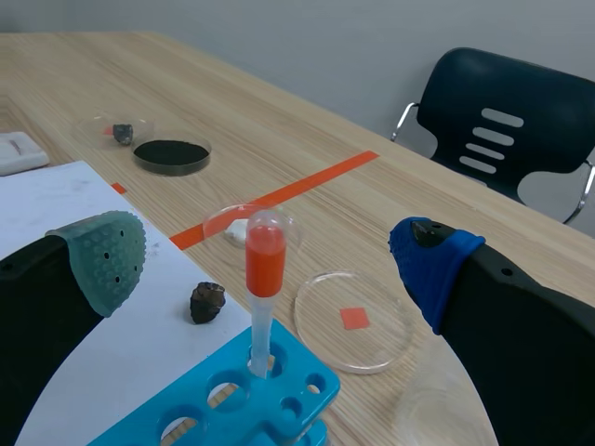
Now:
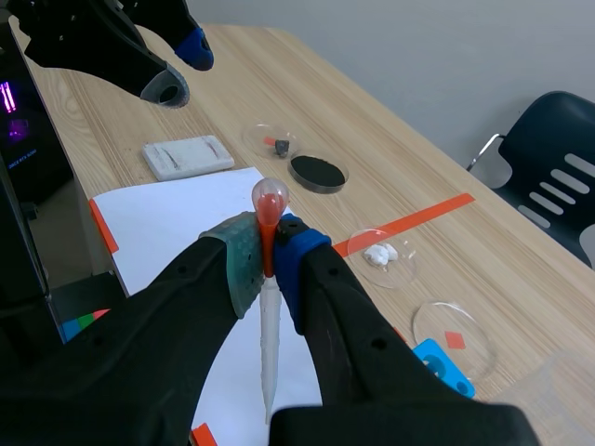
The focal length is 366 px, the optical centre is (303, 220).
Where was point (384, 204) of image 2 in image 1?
[261, 176]
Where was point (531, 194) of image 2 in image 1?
[461, 159]
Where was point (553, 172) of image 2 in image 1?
[475, 130]
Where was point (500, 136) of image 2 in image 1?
[415, 104]
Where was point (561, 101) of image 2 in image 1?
[463, 57]
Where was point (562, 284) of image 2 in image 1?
[491, 225]
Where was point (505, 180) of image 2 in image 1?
[433, 150]
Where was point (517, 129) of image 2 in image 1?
[428, 94]
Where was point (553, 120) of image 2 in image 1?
[460, 77]
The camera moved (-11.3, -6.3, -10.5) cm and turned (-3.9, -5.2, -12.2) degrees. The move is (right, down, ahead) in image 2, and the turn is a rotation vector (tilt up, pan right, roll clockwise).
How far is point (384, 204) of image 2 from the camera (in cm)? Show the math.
Same point in image 1: (261, 176)
Lens distortion: small
Without the rotation = (261, 176) rotated by (3.9, 5.2, 12.2) degrees = (307, 147)
Parallax in x = 307 - 384 = -77 px
Pixels from centre = 307 - 303 = 4 px
Depth = (focal length * move right - pixels from centre * move ahead) / parallax = (366 * (-11.3) - 4 * (-10.5)) / (-77) = (-4135.8 - (-42)) / (-77) = -4093.8 / (-77) = 53.2 cm
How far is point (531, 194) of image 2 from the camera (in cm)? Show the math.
Same point in image 1: (461, 159)
Lens distortion: small
Without the rotation = (461, 159) rotated by (3.9, 5.2, 12.2) degrees = (517, 170)
Parallax in y = 170 - 194 = -24 px
Pixels from centre = 170 - 220 = -50 px
Depth = (focal length * move down - pixels from centre * move ahead) / parallax = (366 * (-6.3) - (-50) * (-10.5)) / (-24) = (-2305.8 - 525) / (-24) = -2830.8 / (-24) = 118.0 cm
